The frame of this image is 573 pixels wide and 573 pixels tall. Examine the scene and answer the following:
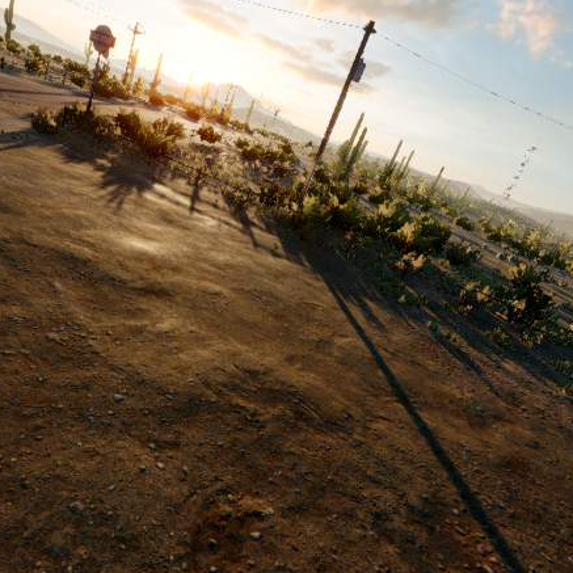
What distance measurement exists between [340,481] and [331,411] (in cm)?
147

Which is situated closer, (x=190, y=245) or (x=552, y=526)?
(x=552, y=526)

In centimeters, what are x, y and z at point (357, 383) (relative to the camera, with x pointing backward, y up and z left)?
(-805, -184, -129)

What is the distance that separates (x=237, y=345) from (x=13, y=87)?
2734 centimetres

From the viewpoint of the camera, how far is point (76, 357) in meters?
5.39

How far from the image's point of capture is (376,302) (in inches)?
536

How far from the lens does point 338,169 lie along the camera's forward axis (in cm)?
5177

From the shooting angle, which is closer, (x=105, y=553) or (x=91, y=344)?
(x=105, y=553)

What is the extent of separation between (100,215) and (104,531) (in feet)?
28.2

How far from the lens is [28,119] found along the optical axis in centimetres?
1785

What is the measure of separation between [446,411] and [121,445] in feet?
21.4

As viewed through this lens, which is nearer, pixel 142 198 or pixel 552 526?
pixel 552 526

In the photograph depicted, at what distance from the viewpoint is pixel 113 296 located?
7201 mm

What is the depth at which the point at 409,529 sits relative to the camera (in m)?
5.17

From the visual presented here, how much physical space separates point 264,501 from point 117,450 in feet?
5.64

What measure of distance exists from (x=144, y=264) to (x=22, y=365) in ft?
14.0

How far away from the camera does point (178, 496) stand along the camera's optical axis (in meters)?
4.15

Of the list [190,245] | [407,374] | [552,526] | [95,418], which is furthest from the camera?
[190,245]

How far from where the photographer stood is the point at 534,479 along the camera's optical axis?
7.57 meters

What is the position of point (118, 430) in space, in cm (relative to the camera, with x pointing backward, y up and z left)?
(-458, -166, 194)

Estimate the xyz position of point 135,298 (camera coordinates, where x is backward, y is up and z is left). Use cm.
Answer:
(-748, -22, 281)

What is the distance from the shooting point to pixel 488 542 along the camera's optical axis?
5.54 meters

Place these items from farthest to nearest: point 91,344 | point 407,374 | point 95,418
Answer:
point 407,374 > point 91,344 > point 95,418
